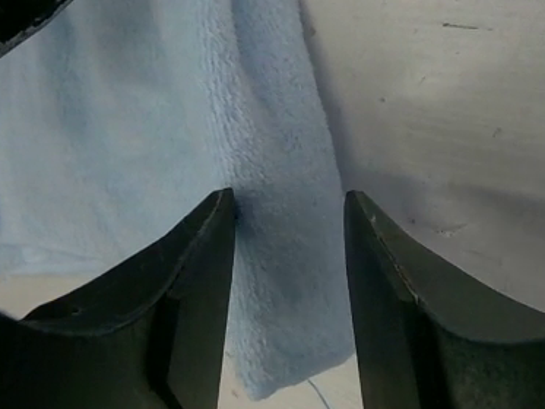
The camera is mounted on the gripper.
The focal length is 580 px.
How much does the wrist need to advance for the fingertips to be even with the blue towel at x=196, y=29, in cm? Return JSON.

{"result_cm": 4.7}

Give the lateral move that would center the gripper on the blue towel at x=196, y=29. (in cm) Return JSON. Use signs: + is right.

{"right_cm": -2.7}

